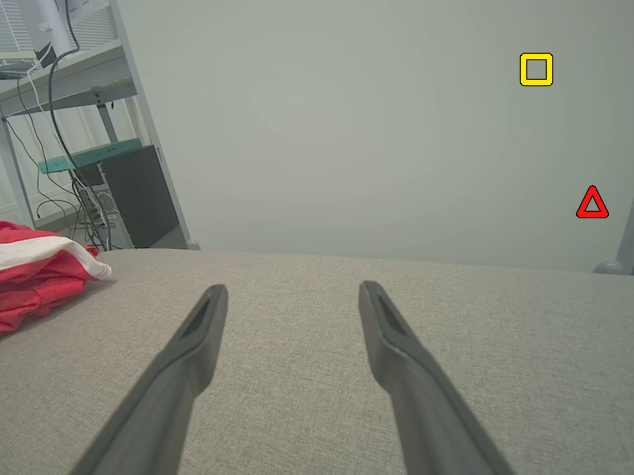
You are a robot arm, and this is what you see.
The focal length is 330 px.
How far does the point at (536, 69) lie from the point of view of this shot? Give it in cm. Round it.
52 cm.
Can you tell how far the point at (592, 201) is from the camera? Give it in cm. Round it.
56 cm.
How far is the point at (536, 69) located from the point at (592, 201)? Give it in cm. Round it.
23 cm.
